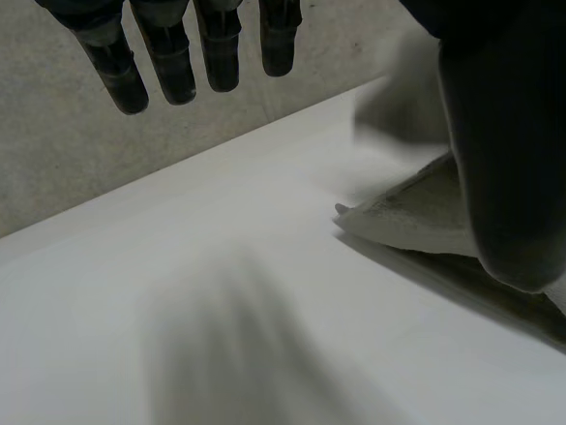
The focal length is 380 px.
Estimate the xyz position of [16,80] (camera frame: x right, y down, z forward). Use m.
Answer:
(-0.378, -0.187, 0.547)

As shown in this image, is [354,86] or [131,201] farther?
[354,86]

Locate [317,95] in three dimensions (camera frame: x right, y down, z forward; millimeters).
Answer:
(69, -230, 743)

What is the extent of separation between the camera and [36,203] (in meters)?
0.608

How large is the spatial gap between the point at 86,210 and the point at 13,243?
10.3 centimetres

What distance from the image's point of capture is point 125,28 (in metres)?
0.576

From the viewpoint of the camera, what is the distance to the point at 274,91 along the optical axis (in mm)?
704

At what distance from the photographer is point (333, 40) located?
718 millimetres

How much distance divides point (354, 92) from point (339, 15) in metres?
0.142

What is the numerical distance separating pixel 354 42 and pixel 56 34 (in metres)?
0.507

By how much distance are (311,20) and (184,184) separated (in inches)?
15.30

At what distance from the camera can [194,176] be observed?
1.863ft

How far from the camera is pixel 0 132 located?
559 millimetres

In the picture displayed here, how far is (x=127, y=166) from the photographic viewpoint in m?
0.644

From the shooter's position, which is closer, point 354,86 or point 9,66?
point 9,66

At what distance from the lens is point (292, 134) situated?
61.7cm

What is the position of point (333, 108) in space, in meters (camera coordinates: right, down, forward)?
(0.090, -0.186, 0.677)

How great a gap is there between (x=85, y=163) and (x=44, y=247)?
182 mm

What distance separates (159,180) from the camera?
1.985 feet

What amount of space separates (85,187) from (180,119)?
0.191 metres
